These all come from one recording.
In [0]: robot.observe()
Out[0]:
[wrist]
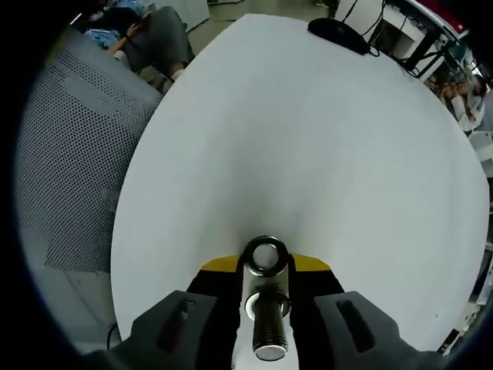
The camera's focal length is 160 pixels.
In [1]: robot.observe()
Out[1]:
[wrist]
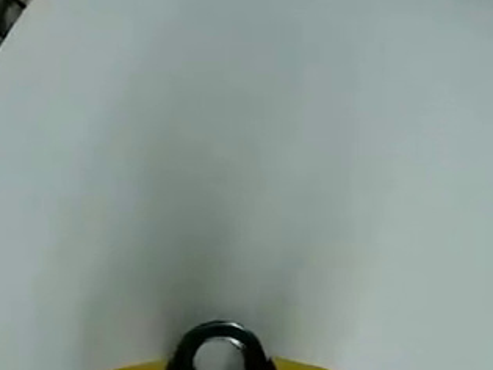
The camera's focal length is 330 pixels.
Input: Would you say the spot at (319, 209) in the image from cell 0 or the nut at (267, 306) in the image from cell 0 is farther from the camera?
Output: the spot at (319, 209) in the image from cell 0
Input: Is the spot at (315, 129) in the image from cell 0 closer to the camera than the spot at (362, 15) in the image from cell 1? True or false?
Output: true
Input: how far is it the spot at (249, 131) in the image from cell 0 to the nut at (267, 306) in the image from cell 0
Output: 143 mm
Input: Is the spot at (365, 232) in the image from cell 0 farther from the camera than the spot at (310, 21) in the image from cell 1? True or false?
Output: false
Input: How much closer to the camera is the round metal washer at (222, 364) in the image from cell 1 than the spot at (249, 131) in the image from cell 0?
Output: 26 mm
